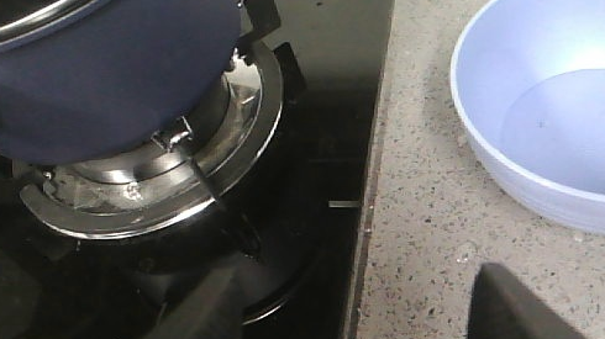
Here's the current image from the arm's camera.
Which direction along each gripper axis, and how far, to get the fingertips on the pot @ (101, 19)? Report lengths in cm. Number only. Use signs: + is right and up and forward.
[-10.6, 3.1, 15.6]
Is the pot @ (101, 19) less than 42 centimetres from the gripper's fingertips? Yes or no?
Yes
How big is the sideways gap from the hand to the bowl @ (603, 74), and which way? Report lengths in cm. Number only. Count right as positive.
13.9
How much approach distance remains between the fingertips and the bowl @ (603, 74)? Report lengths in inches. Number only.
9.3
